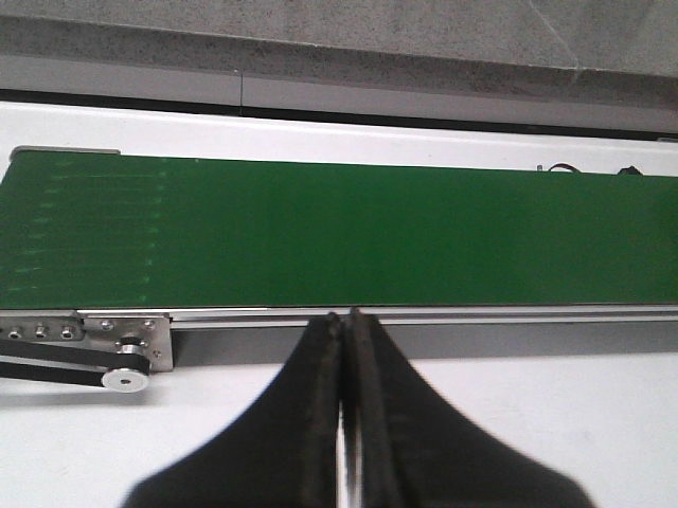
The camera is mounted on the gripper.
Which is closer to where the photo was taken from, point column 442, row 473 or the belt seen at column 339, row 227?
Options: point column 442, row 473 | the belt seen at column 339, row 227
point column 442, row 473
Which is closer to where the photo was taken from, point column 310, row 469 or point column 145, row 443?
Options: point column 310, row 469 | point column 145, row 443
point column 310, row 469
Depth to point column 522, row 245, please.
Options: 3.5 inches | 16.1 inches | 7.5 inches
16.1 inches
